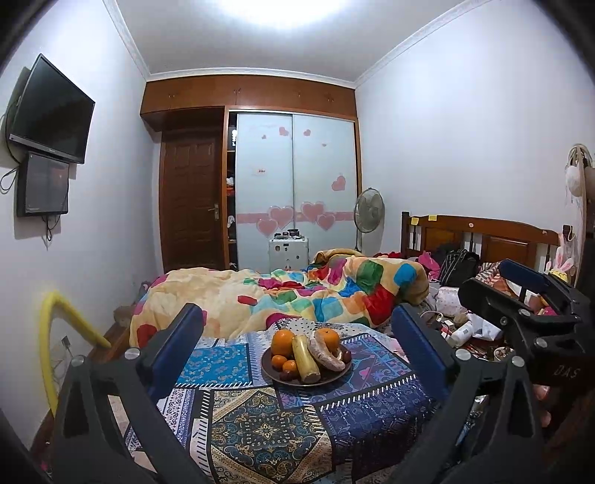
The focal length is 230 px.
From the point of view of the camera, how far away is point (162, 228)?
8.530ft

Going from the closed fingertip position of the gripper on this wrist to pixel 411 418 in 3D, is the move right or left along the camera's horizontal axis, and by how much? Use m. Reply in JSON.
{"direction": "right", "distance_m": 0.191}

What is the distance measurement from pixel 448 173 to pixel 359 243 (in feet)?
4.013

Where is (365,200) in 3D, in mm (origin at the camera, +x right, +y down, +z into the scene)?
(630, -369, 2056)

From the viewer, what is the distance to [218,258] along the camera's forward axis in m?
2.797

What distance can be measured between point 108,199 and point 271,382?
1910 mm

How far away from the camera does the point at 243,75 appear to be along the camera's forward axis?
6.694 ft

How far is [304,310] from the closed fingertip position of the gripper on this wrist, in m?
0.746

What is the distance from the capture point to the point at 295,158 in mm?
2363

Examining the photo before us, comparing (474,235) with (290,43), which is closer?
(474,235)

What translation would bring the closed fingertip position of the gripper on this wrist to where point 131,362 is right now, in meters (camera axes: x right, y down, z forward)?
(-0.061, 0.011, -0.072)

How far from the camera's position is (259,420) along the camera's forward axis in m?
0.284

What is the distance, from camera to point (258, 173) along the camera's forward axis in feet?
7.524

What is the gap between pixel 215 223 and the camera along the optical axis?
2.770 metres

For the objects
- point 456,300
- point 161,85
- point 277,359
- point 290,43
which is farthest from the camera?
point 161,85

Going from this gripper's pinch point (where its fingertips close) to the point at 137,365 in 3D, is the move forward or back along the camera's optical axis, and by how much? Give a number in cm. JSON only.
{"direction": "back", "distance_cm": 7.1}

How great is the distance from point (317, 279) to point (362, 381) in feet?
3.239

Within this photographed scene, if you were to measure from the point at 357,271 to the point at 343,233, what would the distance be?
1556mm

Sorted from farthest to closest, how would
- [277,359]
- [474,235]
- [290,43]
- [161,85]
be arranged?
[161,85] > [290,43] > [474,235] > [277,359]

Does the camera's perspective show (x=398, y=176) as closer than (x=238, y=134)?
Yes

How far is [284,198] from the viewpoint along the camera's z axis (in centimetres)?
238.6

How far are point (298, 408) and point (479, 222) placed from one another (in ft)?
4.813

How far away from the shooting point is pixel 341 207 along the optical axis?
8.380ft

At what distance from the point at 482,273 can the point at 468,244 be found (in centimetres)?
34.9

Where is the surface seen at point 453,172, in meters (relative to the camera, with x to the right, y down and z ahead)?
(1.106, -0.477, 1.303)

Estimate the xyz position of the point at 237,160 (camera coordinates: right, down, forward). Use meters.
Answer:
(-0.630, -0.829, 2.225)
